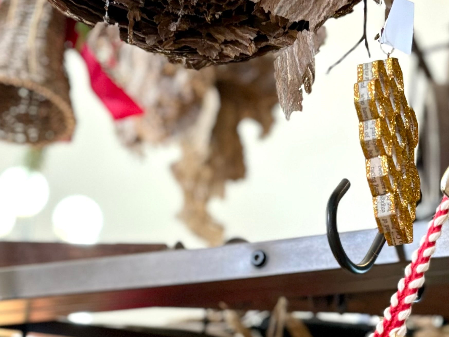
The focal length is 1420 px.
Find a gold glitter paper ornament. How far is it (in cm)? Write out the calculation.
Location: (387, 147)
Edge pixels: (377, 60), (400, 243)
Apparent span = √((400 − 377)² + (243 − 60)²) = 184 px
Physical span ≈ 11.0 cm
Distance = focal length × physical span ÷ apparent span = 1420 × 11.0 ÷ 184 = 84.9 cm
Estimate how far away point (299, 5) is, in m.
0.841
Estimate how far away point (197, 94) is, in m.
1.727
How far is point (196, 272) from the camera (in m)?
1.073
